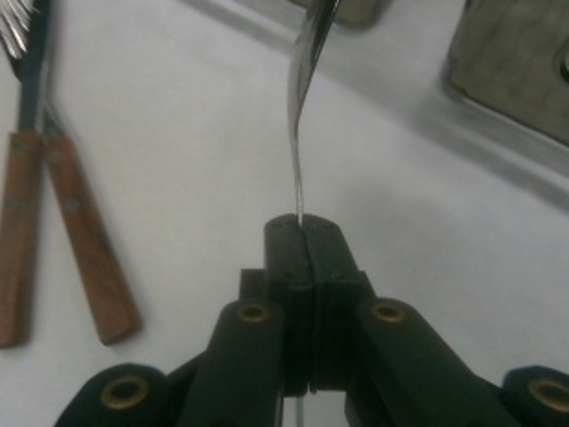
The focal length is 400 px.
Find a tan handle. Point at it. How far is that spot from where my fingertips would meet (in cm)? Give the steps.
Where the fingertips would meet: at (294, 242), depth ≈ 11.2 cm
Tan handle: at (115, 313), depth ≈ 15.6 cm
Forward = object depth - fingertip depth = 15.6 - 11.2 = 4.4 cm
Right of the fingertips ≈ -6.6 cm
Down from the fingertips ≈ 3.0 cm
Distance = √(forward² + right² + down²) = √(4.4² + (-6.6)² + 3.0²) = 8.5 cm
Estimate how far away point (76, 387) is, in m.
0.16
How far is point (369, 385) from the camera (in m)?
0.06
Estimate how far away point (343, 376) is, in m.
0.08
